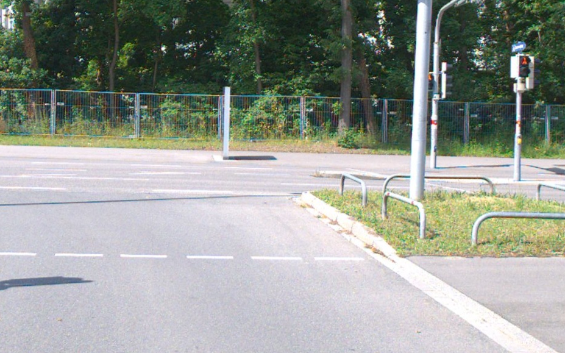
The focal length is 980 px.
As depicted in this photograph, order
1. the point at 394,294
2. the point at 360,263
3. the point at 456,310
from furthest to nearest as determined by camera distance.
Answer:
the point at 360,263
the point at 394,294
the point at 456,310

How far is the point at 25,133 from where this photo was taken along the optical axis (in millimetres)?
40504

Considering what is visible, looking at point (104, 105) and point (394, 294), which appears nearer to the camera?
point (394, 294)

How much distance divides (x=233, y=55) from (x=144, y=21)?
5675mm

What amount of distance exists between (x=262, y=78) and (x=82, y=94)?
802 cm

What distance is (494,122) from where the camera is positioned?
44675 mm

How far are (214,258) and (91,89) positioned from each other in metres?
40.1

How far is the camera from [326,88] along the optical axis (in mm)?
45065

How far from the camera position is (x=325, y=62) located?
43.2 m

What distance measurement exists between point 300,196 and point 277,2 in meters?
36.6

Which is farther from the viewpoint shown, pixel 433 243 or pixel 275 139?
pixel 275 139

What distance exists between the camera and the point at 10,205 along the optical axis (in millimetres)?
14556

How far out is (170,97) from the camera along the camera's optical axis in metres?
43.0

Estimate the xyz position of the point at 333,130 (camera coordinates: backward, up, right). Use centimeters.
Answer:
(-4349, 193, 220)

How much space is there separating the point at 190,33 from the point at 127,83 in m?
8.50

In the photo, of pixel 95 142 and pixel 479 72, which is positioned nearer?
pixel 95 142

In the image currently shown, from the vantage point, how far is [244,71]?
143ft

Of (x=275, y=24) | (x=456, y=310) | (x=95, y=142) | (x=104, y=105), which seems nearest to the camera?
(x=456, y=310)

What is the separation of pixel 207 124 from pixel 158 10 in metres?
5.15

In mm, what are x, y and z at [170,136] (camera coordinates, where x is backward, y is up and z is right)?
(-41538, 1605, -4750)

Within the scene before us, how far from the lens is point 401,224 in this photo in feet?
40.4

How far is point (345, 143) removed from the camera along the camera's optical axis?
130 ft

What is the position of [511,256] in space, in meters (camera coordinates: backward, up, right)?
(-10.63, -0.80, 2.39)
